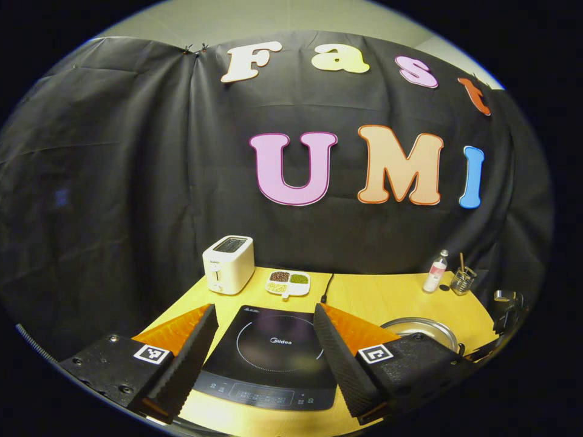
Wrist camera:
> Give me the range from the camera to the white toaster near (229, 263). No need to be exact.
21 inches
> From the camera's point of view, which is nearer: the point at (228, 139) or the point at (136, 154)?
the point at (136, 154)
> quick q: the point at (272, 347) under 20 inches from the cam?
yes
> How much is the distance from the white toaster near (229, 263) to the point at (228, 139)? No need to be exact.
21 inches
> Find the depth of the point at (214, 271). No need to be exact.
21 inches
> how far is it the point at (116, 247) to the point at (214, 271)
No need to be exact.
14 inches
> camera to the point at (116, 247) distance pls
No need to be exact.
17 inches
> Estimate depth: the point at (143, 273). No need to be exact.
21 inches
